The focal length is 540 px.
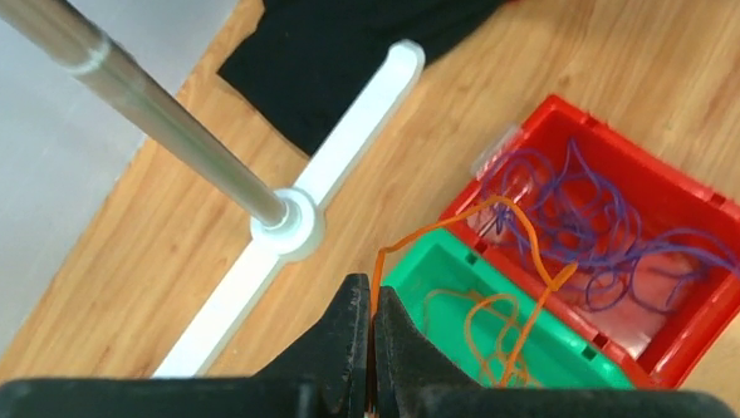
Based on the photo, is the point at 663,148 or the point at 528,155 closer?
the point at 528,155

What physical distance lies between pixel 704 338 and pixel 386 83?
0.30m

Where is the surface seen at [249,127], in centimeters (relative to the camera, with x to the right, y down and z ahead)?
(-11.2, -7.6, 51.0)

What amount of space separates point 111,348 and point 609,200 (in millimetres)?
427

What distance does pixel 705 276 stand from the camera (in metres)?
0.36

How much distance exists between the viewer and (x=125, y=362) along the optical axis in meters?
0.46

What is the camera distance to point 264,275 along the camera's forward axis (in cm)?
43.7

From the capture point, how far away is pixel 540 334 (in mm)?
338

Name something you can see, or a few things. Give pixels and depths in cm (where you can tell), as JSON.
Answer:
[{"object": "thin orange cable", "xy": [534, 247]}, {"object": "green bin", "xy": [436, 247], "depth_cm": 35.5}]

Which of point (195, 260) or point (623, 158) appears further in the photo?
point (195, 260)

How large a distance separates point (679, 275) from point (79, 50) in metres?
0.39

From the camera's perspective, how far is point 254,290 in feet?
1.43

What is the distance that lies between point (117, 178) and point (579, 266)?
42.5 centimetres

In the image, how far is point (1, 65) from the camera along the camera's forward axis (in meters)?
0.39

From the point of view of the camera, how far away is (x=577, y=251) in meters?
0.40

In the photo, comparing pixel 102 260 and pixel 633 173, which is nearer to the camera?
pixel 633 173

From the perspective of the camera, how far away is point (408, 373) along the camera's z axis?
83 millimetres

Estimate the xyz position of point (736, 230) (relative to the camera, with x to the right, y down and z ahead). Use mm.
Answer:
(221, 13, 321)
